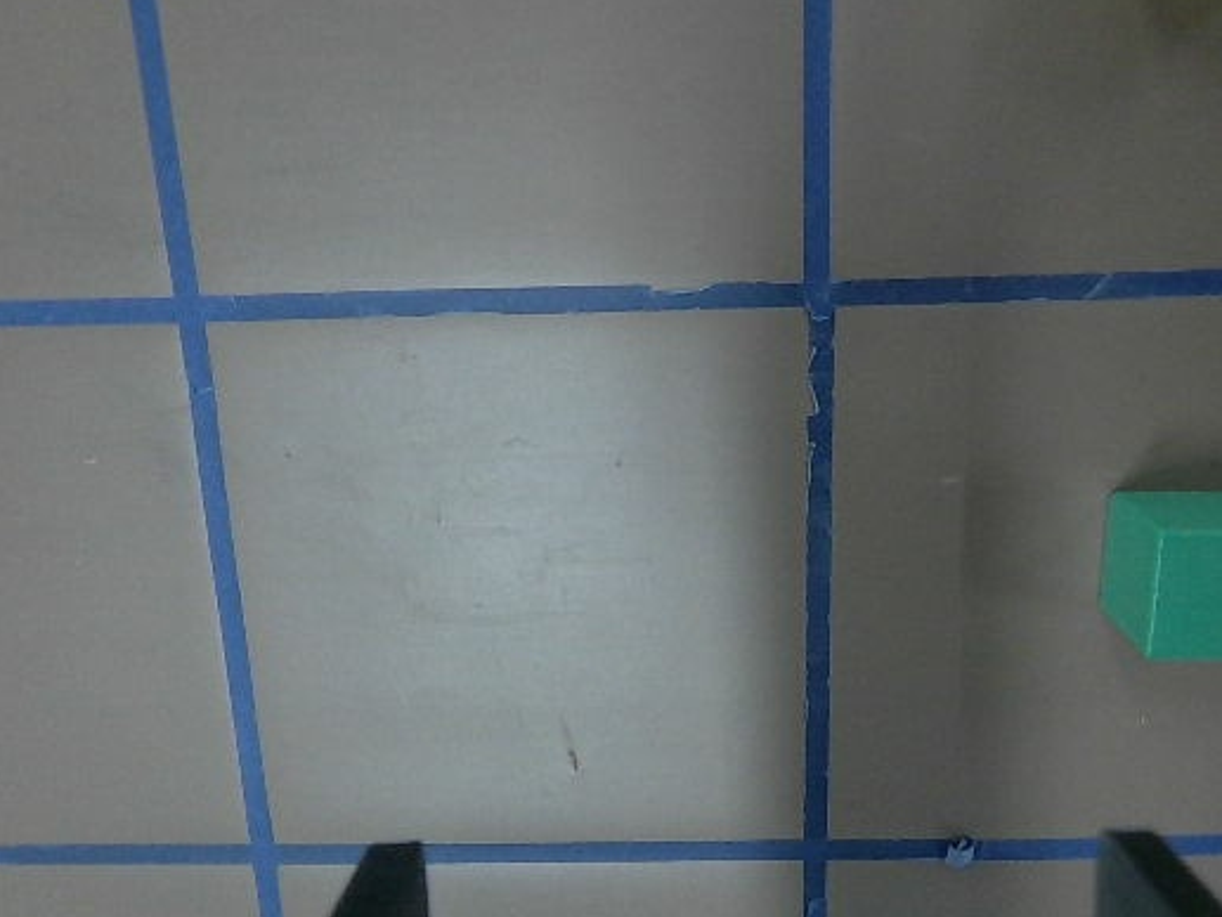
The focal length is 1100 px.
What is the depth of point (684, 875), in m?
0.479
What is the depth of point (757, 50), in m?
0.389
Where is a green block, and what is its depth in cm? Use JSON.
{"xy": [1197, 573], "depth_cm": 38.3}
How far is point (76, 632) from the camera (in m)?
0.456
